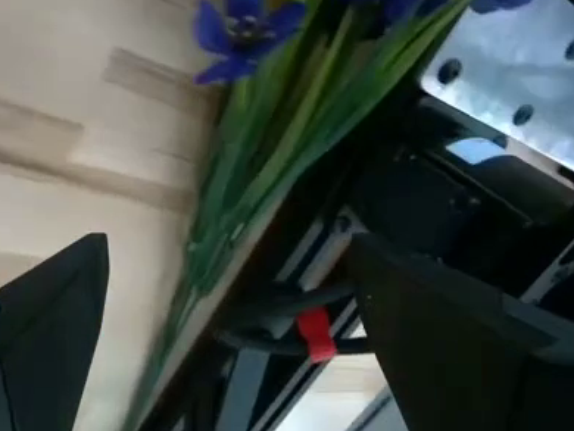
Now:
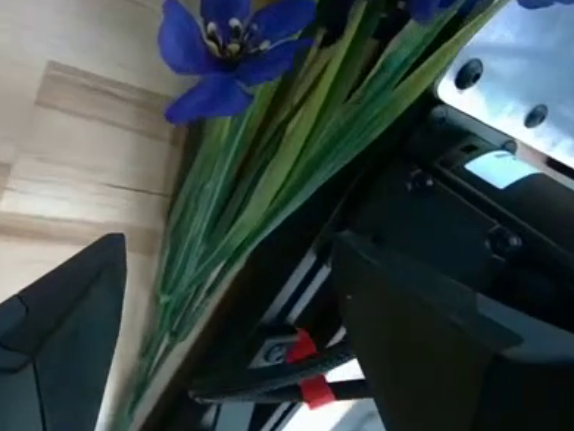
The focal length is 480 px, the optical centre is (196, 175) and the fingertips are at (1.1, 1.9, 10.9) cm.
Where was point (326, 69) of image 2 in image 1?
[324, 61]
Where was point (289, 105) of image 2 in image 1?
[299, 89]
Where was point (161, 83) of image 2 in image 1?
[194, 67]
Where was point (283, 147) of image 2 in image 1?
[293, 123]
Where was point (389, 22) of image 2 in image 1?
[375, 27]
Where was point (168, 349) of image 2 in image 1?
[196, 300]
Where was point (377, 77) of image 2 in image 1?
[366, 68]
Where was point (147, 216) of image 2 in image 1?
[183, 178]
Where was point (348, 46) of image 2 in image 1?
[340, 43]
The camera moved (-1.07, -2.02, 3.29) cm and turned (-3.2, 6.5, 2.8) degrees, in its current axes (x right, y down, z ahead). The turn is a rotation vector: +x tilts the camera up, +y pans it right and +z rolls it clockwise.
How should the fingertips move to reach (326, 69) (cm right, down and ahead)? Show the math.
In image 1: (324, 61)
Lens distortion: small
With the camera's turn undone = (324, 61) rotated by (3.2, -6.5, -2.8) degrees = (262, 30)
Parallax in x = 262 − 326 = -64 px
Pixels from centre = 262 − 196 = 66 px
Depth = (focal length × move right − pixels from centre × move ahead) / parallax = (480 × (-1.07) − 66 × 3.29) / (-64) = (-513.6 − 217.14) / (-64) = -730.74 / (-64) = 11.4 cm
Right of the camera = (x − centre x) × depth / focal length = (326 − 196) × 11.4 / 480 = 3.1 cm
Down from the camera = (y − centre y) × depth / focal length = (69 − 175) × 11.4 / 480 = -2.5 cm
Offset = (right, down, depth) − fingertips = (3.1, -2.5, 11.4) − (1.1, 1.9, 10.9) = (2.0, -4.4, 0.5) cm
Is that point where the fingertips would close? no
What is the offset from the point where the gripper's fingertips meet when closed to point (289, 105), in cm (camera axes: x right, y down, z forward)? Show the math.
In image 1: (299, 89)
Lens distortion: small
With the camera's turn undone = (299, 89) rotated by (3.2, -6.5, -2.8) degrees = (239, 59)
Parallax in x = 239 − 289 = -50 px
Pixels from centre = 239 − 196 = 43 px
Depth = (focal length × move right − pixels from centre × move ahead) / parallax = (480 × (-1.07) − 43 × 3.29) / (-50) = (-513.6 − 141.47) / (-50) = -655.07 / (-50) = 13.1 cm
Right of the camera = (x − centre x) × depth / focal length = (289 − 196) × 13.1 / 480 = 2.5 cm
Down from the camera = (y − centre y) × depth / focal length = (105 − 175) × 13.1 / 480 = -1.9 cm
Offset = (right, down, depth) − fingertips = (2.5, -1.9, 13.1) − (1.1, 1.9, 10.9) = (1.4, -3.8, 2.2) cm
Is that point where the fingertips would close? no
